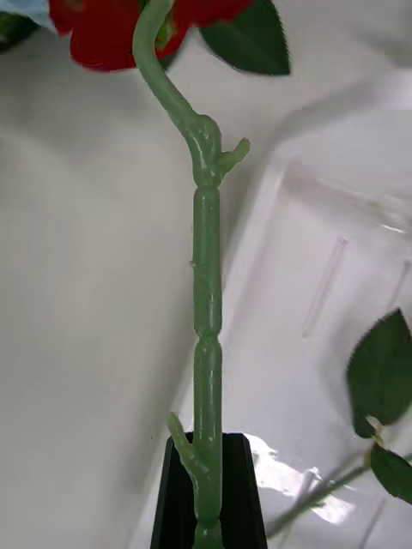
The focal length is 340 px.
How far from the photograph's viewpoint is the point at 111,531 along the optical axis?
293mm

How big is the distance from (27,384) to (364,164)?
12.27 inches

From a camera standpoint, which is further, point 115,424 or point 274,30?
point 115,424

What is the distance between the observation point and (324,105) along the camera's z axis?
0.230 m

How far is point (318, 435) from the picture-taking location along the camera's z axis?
25.8 centimetres

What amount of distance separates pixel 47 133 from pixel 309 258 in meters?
0.213

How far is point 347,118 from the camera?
0.230m

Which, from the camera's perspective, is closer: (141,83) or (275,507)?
(141,83)

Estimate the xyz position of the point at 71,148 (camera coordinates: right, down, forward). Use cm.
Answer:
(-9.6, -9.4, 24.7)

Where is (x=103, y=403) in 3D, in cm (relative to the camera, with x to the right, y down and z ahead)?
(-8.1, 10.5, 27.5)

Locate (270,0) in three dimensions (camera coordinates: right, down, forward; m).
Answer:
(0.043, -0.173, 0.210)

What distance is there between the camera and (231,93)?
0.234 m

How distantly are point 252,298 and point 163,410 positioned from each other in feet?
0.383

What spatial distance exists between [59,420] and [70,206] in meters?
0.177

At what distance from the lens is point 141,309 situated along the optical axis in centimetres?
26.1

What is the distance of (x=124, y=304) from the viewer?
0.859ft

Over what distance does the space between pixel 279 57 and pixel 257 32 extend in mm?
21

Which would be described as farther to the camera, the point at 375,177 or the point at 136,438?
the point at 136,438

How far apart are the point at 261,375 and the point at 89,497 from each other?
187 mm

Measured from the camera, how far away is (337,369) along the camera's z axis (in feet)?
0.838

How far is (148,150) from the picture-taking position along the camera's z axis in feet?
0.798
